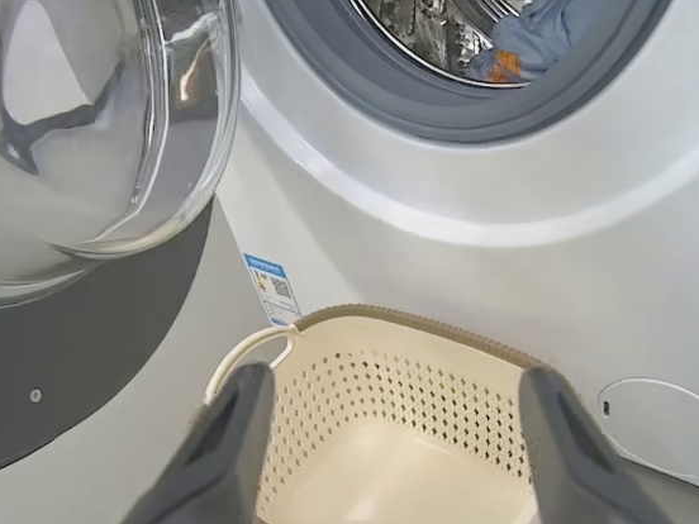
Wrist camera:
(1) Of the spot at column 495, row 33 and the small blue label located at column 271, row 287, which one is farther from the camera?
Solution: the small blue label located at column 271, row 287
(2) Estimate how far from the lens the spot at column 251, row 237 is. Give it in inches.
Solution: 25.9 in
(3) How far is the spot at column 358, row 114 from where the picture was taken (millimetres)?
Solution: 485 mm
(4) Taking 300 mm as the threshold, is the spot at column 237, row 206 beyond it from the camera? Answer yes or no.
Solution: yes
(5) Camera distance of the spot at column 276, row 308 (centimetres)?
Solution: 72.2 cm
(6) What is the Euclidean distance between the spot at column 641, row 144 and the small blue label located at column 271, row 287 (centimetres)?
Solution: 44.2 cm
